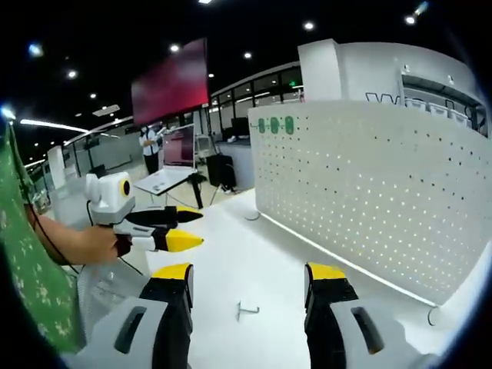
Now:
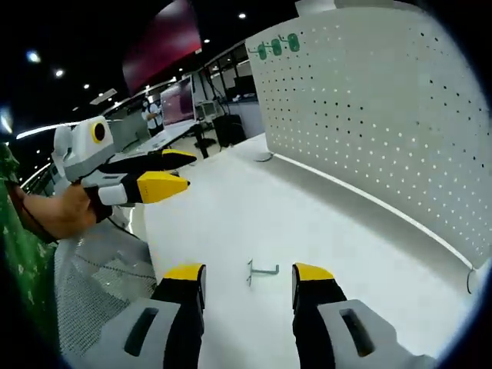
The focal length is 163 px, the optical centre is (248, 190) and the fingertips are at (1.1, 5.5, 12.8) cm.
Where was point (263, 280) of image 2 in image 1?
[248, 317]
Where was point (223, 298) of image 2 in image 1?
[217, 328]
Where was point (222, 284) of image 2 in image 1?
[216, 318]
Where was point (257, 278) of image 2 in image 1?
[243, 315]
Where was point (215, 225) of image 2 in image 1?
[210, 273]
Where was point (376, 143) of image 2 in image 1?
[362, 217]
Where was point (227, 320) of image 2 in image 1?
[219, 343]
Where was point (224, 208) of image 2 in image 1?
[219, 261]
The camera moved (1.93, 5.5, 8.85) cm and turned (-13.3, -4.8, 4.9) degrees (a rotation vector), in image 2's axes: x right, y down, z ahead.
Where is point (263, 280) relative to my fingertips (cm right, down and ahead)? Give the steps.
Same point in image 1: (248, 317)
Lens distortion: too large to triangulate
Depth ≈ 20.5 cm
Right of the camera ≈ 2.1 cm
Down from the camera ≈ 12.9 cm
From the fingertips = (right, down, depth) - fingertips = (2.1, 12.9, 20.5) - (1.1, 5.5, 12.8) = (1.0, 7.4, 7.7) cm
Between the fingers? no
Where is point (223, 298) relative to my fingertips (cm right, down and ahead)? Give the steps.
Same point in image 1: (217, 328)
Lens distortion: too large to triangulate
Depth ≈ 19.1 cm
Right of the camera ≈ -3.6 cm
Down from the camera ≈ 15.3 cm
From the fingertips = (right, down, depth) - fingertips = (-3.6, 15.3, 19.1) - (1.1, 5.5, 12.8) = (-4.7, 9.8, 6.3) cm
Between the fingers? no
